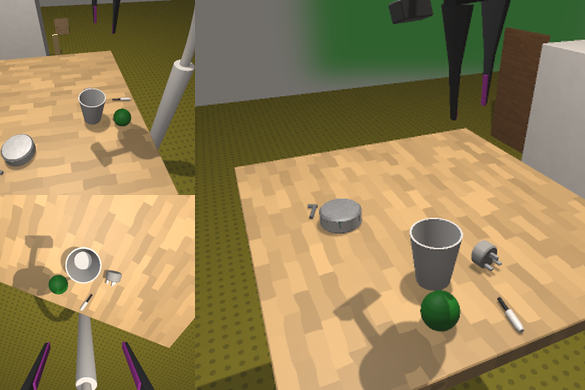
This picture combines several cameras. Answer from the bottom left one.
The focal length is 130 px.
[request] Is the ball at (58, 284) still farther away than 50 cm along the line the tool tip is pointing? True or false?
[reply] false
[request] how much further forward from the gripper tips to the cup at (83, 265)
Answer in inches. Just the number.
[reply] 11.5
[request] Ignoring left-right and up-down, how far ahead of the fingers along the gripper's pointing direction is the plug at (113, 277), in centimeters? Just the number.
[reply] 25.5
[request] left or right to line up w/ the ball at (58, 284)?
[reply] left
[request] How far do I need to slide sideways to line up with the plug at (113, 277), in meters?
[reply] 0.078 to the right
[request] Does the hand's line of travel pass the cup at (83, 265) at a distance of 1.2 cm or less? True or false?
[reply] false
